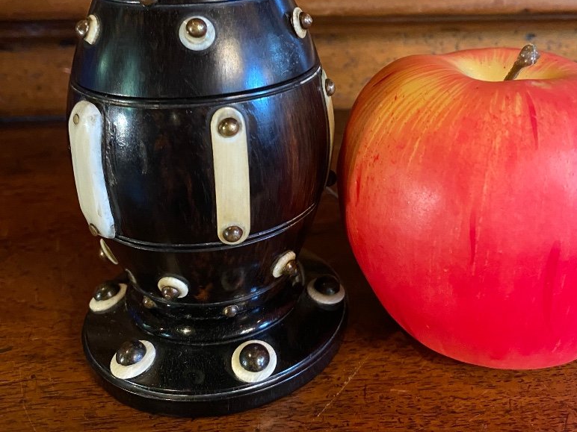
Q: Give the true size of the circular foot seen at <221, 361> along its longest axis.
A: 6.6 cm
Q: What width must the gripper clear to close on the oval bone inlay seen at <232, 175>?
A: 0.8 cm
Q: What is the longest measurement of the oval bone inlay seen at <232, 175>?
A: 3.4 cm
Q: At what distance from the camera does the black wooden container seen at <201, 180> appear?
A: 23.3 cm
